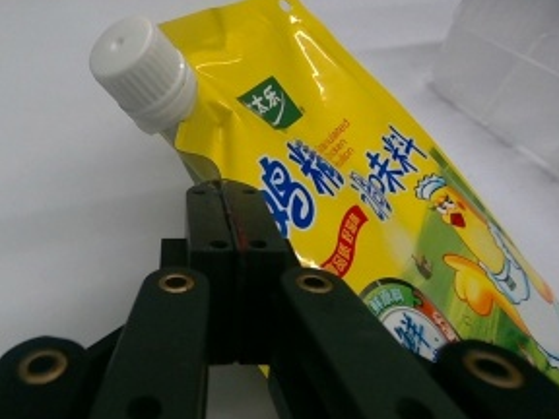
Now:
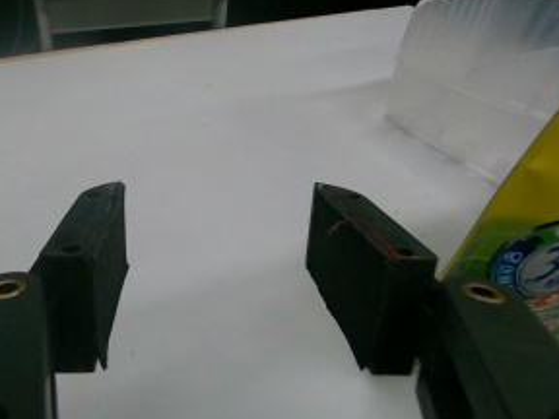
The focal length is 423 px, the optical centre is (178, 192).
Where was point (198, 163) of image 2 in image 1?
hidden
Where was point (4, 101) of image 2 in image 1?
[5, 30]
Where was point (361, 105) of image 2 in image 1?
[403, 70]
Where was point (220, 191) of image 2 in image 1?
hidden
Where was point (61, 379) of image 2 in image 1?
hidden
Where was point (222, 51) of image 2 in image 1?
out of view
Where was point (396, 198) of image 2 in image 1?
hidden
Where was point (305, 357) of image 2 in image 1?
hidden
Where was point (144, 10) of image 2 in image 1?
out of view
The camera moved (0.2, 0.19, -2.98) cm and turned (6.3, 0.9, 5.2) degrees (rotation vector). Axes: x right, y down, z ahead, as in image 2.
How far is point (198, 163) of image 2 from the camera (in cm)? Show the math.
Same point in image 1: hidden, so can't triangulate
Estimated depth ≈ 29.8 cm
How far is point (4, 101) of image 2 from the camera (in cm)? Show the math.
Same point in image 1: (5, 30)
Lens distortion: small
Corrected for the turn = (5, 30) rotated by (-6.3, -0.9, -5.2) degrees = (-9, 96)
Shift in x = -9 − 4 = -13 px
Pixels from centre = -9 − 178 = -187 px
Depth = (focal length × move right − pixels from centre × move ahead) / shift = (423 × 0.2 − (-187) × (-2.98)) / (-13) = (84.6 − 557.26) / (-13) = -472.66 / (-13) = 36.4 cm
